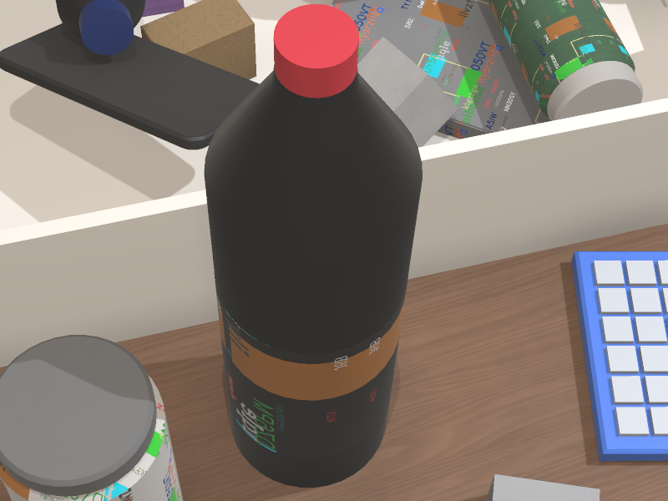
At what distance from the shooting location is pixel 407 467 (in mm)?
686

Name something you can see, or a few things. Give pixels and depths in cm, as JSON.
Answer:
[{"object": "phone", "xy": [133, 84], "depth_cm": 71.9}, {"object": "jar", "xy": [83, 426], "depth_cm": 53.8}]

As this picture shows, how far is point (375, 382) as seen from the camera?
1.968 feet

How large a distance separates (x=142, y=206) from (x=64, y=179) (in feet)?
0.551

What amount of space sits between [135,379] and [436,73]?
0.348 metres

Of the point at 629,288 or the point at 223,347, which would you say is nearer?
the point at 223,347

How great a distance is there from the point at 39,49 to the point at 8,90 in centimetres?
7.7

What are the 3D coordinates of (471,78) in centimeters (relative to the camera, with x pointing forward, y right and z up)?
(81.0, 8.9, 11.1)

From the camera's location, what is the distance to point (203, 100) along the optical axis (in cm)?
70.8

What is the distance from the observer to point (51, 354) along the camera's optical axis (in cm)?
55.6

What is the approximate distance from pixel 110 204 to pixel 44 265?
5.38 inches

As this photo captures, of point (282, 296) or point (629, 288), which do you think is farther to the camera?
point (629, 288)

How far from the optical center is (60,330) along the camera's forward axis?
2.281 ft

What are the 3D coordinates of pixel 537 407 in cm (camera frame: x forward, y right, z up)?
(70.7, 11.5, -8.8)

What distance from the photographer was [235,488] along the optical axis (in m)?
0.677

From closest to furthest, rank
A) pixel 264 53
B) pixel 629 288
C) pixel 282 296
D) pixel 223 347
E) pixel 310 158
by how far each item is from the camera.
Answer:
1. pixel 310 158
2. pixel 282 296
3. pixel 223 347
4. pixel 629 288
5. pixel 264 53

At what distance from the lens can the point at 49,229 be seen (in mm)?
620

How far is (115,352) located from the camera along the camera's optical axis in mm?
557
